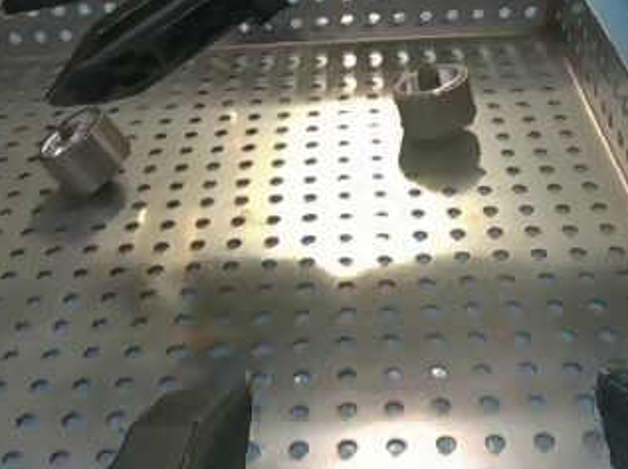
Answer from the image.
whether point (539, 133) is farther from the viewer than point (488, 412)
Write 1 for yes and 0 for no. -> 1
Which of these two is further from the camera: point (442, 402), point (444, 291)? -> point (444, 291)
Compute the depth of point (363, 331) in camera coordinates. (in centimetres) -> 26.5
what is distance between point (10, 378) and point (363, 331)
(in centimetres) -> 12.1
How far into the scene is point (535, 333), counting from the camera (centimetres)? -> 25.4
From the viewpoint of this shot, is point (10, 378) under 10 cm away? Write 1 for yes and 0 for no. -> 0
Point (539, 133) is how far from point (488, 412) (centimetres)? -> 16.7
